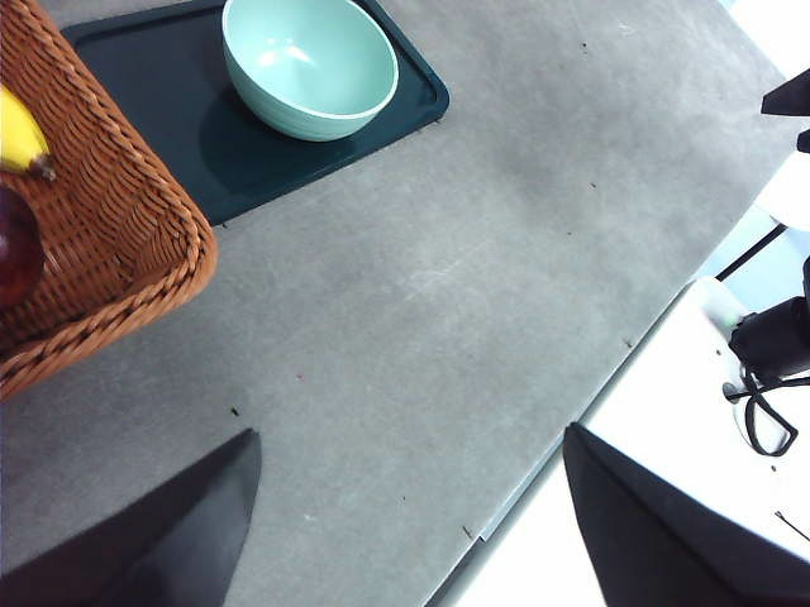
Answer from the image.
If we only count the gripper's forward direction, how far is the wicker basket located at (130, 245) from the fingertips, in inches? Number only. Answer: 8.3
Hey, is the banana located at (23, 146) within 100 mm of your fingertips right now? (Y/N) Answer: N
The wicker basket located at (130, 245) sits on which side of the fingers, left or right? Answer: left
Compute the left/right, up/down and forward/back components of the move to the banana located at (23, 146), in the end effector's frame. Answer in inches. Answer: 7.9 left, 1.7 up and 7.8 forward
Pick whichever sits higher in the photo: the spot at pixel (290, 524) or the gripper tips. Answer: the gripper tips
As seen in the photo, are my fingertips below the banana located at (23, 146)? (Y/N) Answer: Y
